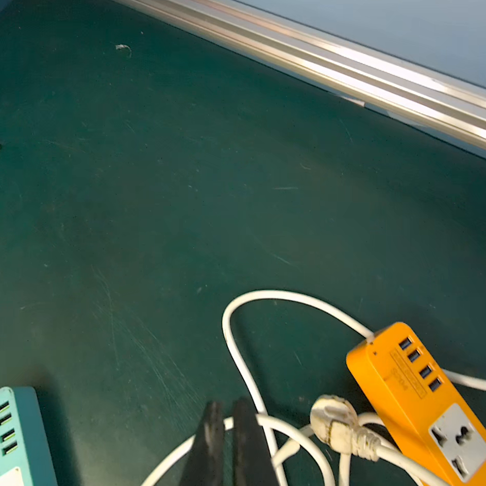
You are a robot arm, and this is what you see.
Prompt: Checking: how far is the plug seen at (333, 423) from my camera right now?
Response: 9.9 inches

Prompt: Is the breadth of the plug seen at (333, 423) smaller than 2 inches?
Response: Yes

